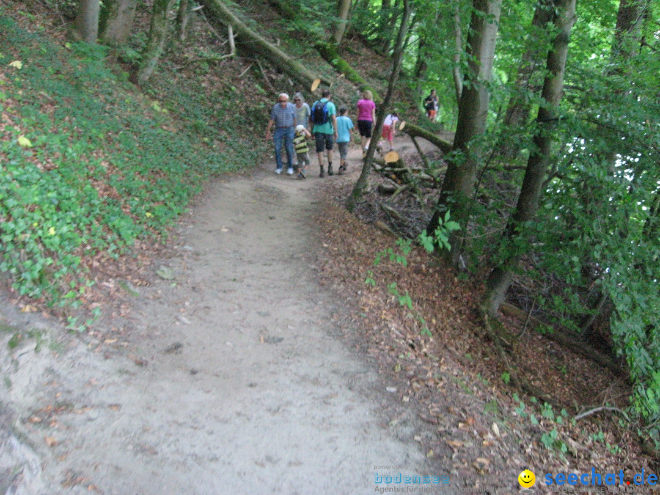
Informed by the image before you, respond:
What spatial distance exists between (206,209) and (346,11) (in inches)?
585

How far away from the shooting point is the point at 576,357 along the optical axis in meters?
9.39

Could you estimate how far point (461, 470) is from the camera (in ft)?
13.6

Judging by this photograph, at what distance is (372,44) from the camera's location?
24953mm

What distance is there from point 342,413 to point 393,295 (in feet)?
10.0

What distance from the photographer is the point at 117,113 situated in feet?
32.9

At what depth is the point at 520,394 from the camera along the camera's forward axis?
7.32m

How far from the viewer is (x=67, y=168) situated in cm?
683

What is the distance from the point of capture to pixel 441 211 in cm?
895

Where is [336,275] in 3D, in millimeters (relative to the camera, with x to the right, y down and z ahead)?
(98, 432, 7559)

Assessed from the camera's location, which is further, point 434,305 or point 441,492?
point 434,305

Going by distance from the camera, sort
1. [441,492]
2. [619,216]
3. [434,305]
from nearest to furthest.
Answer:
[441,492]
[619,216]
[434,305]

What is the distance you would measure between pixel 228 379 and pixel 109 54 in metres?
9.99

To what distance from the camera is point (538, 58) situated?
317 inches

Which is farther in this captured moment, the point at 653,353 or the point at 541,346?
the point at 541,346

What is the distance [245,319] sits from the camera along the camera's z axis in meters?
6.11

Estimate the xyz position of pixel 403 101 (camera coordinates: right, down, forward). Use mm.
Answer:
(3258, -6475, 22000)

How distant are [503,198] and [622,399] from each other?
436 cm

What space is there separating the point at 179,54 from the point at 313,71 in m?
5.10

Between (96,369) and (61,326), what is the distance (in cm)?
65

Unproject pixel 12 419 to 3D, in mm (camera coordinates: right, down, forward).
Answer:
(-2207, 1196, 3457)

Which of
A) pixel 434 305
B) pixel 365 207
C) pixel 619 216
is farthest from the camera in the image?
pixel 365 207

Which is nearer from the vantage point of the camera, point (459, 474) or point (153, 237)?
point (459, 474)
